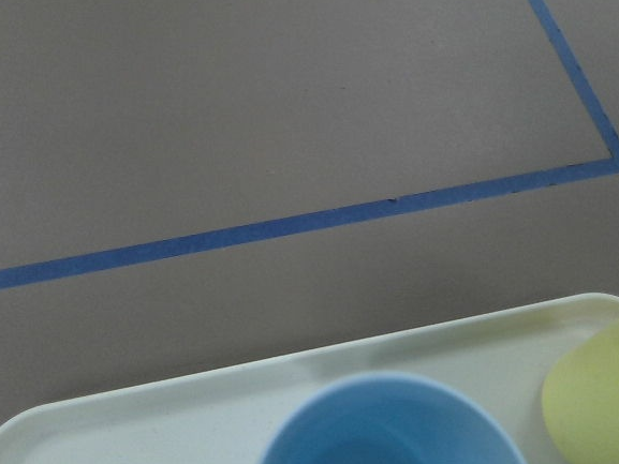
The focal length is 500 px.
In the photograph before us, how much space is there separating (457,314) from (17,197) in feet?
0.75

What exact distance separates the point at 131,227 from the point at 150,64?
0.10 metres

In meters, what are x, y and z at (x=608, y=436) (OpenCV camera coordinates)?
(0.100, 0.069, 0.168)

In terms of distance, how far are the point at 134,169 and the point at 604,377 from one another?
22.8cm

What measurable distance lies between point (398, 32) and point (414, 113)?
61 mm

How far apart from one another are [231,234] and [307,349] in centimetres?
6.9

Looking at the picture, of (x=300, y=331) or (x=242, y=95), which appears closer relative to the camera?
(x=300, y=331)

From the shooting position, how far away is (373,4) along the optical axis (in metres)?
0.32

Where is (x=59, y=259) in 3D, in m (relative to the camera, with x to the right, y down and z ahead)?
(-0.121, 0.014, 0.240)

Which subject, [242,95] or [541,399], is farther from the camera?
[242,95]

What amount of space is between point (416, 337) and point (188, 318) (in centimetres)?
10.5

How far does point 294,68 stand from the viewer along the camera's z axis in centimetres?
29.5

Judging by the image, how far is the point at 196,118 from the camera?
0.910 ft

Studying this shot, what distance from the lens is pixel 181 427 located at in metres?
0.21

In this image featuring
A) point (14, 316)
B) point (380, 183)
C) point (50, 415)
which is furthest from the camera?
point (380, 183)

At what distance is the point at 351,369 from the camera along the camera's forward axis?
8.82 inches

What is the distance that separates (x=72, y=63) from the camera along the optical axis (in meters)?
0.29

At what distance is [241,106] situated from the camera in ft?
0.93

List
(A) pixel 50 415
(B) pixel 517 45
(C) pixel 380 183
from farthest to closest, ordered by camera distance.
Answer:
(B) pixel 517 45, (C) pixel 380 183, (A) pixel 50 415

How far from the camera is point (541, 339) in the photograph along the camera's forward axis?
0.23 metres

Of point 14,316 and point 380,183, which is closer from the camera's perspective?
point 14,316

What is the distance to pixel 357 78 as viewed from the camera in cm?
29.4

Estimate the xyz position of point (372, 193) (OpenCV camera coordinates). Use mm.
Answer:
(33, -20, 264)
